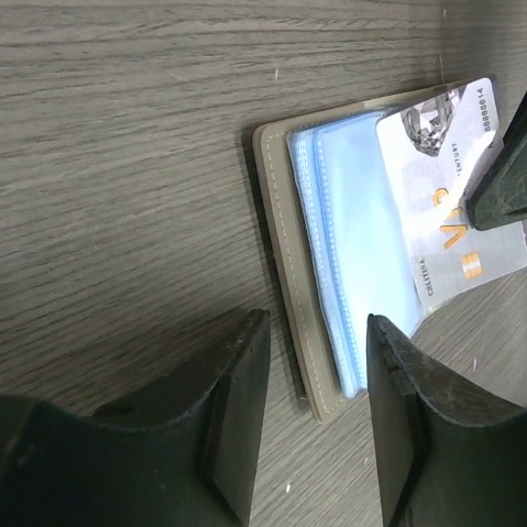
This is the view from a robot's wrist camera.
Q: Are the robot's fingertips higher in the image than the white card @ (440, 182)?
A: No.
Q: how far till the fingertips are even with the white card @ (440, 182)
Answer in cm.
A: 7.2 cm or so.
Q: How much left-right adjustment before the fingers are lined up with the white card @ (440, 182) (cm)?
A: For the white card @ (440, 182): 5.1 cm right.
